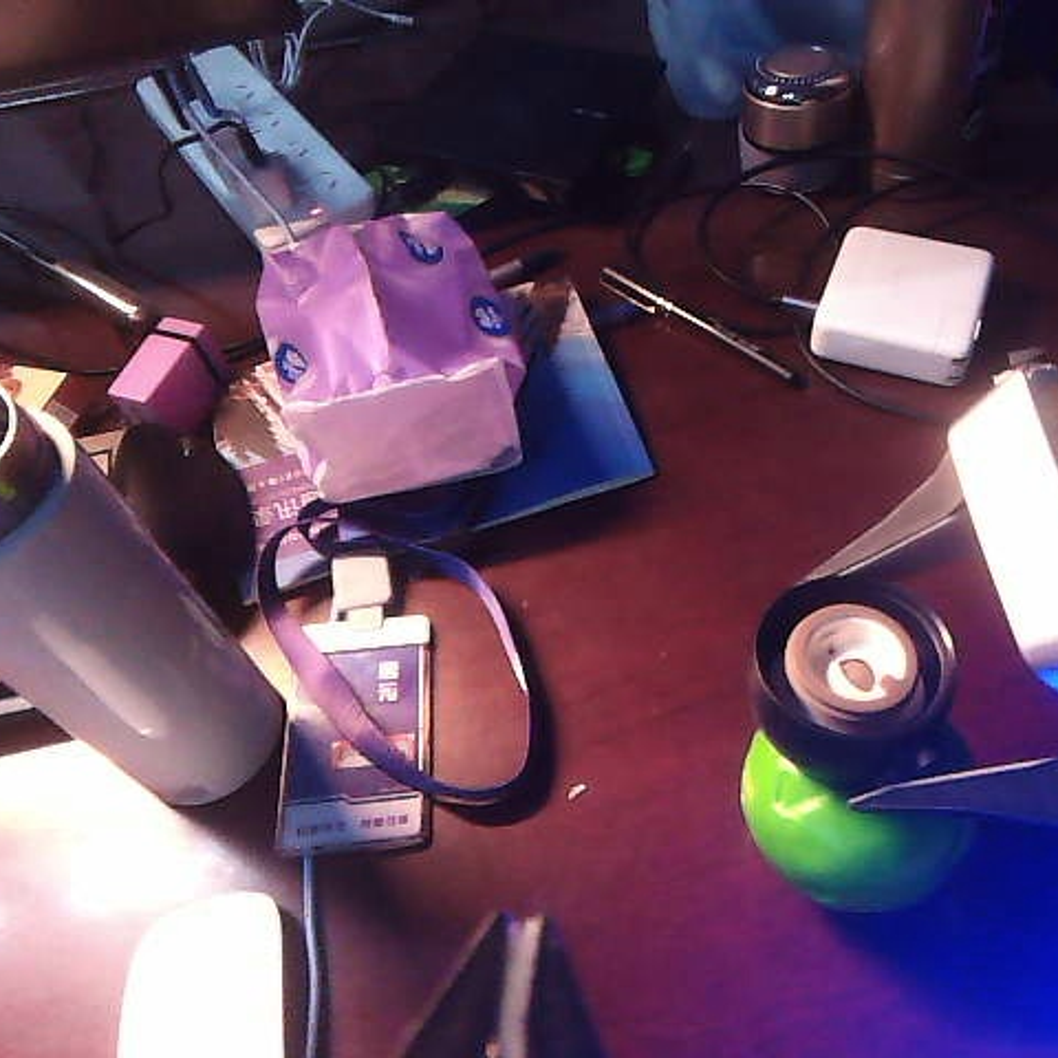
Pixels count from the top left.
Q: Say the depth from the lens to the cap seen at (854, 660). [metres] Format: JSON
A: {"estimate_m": 0.320}
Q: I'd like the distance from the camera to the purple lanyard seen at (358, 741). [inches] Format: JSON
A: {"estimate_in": 16.6}
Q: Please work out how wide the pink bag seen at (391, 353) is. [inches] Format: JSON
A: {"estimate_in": 4.6}
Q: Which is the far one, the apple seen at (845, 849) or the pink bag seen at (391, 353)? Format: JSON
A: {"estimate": "pink bag"}
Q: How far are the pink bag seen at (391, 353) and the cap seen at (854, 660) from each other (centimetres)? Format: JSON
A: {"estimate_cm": 23.9}
